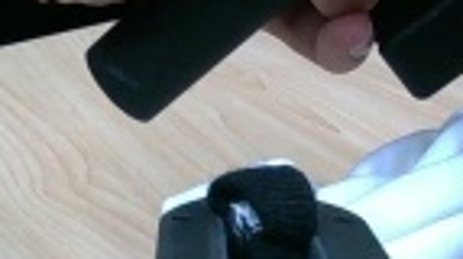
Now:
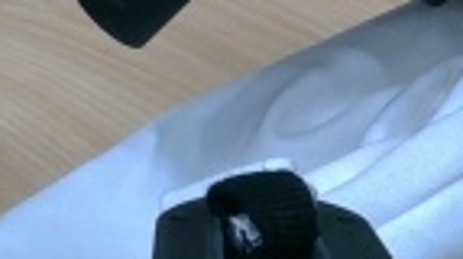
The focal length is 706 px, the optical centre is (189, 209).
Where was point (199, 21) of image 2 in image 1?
hidden
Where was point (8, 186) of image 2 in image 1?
out of view
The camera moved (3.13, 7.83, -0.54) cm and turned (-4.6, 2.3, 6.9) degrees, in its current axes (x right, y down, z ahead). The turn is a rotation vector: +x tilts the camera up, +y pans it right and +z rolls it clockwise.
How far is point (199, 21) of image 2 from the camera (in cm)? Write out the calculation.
In image 1: hidden, so can't triangulate
Estimated depth ≈ 36.5 cm
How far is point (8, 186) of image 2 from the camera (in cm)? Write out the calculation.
In image 1: out of view, so can't triangulate
Estimated depth ≈ 26.5 cm
